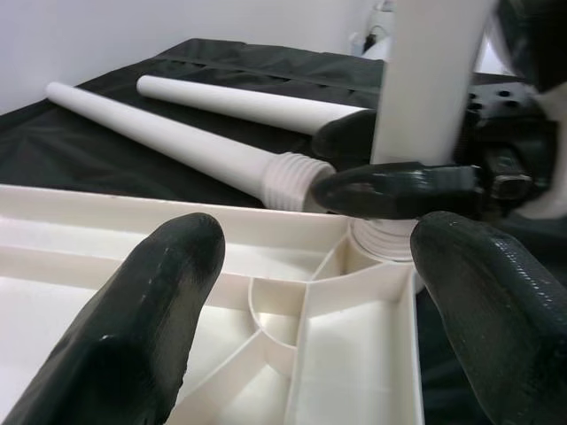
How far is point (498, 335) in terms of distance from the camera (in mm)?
65

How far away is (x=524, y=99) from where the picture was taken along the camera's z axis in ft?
0.490

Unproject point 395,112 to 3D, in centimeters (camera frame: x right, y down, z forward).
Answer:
(4.7, -4.2, 15.1)

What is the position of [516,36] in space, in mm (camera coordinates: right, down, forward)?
(82, -62, 126)

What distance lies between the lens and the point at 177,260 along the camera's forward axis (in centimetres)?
7.1

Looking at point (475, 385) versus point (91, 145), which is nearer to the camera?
point (475, 385)

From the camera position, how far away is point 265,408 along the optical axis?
6.59 inches

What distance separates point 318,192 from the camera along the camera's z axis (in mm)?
173

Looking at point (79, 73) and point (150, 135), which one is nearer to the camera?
point (150, 135)

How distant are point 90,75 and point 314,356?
630 mm

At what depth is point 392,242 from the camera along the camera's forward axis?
0.183 metres

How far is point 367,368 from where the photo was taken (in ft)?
0.566

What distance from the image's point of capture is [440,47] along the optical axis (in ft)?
0.424

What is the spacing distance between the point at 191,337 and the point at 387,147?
0.394 ft

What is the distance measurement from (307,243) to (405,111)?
103 millimetres

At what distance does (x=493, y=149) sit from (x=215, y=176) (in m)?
0.241

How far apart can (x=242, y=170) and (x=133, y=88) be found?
380mm

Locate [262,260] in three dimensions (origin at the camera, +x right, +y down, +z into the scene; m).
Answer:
(-0.012, 0.029, 0.224)

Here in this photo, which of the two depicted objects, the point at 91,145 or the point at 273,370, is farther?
the point at 91,145

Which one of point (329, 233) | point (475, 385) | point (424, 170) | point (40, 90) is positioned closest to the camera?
point (475, 385)

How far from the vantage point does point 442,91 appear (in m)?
0.139

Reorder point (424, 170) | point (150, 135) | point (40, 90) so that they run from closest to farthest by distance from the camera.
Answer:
point (424, 170), point (150, 135), point (40, 90)

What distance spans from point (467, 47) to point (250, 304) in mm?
152
